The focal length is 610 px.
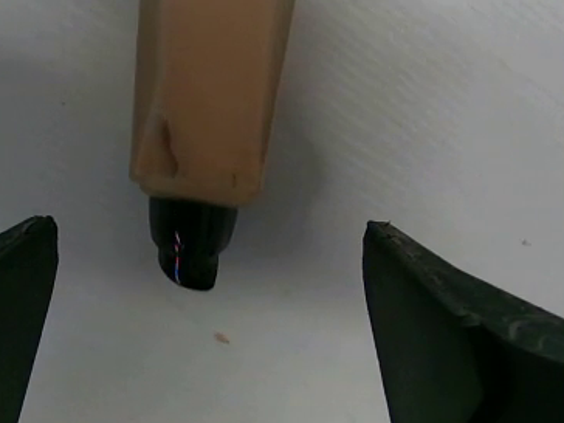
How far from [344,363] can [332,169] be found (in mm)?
78

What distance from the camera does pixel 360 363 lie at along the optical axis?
0.717ft

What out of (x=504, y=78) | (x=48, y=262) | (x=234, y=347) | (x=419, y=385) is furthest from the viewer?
(x=234, y=347)

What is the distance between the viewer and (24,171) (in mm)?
174

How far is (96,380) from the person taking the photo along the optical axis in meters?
0.223

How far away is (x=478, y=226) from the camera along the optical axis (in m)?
0.187

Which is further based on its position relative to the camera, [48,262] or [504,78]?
[504,78]

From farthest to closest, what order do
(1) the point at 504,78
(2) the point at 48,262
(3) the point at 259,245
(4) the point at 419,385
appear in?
1. (3) the point at 259,245
2. (1) the point at 504,78
3. (2) the point at 48,262
4. (4) the point at 419,385

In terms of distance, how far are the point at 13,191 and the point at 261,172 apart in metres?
0.083

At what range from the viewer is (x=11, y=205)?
0.181 metres

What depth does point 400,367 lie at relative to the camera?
0.120 m

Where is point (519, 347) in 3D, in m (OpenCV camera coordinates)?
(0.028, 0.016, 0.076)

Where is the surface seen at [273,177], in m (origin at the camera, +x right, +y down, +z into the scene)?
(-0.003, -0.010, 0.177)

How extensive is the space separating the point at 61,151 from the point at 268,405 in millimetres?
122

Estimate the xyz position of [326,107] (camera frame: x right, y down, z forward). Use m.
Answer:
(0.012, -0.028, 0.165)

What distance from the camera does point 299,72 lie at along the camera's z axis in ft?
0.523

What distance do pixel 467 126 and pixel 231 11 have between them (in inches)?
3.09

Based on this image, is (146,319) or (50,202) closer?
(50,202)

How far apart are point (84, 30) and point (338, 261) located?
0.102 metres

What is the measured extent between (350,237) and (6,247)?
105mm

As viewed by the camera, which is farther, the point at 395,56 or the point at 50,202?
the point at 50,202

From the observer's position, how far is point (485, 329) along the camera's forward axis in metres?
0.085

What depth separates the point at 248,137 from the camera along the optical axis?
13.8 centimetres
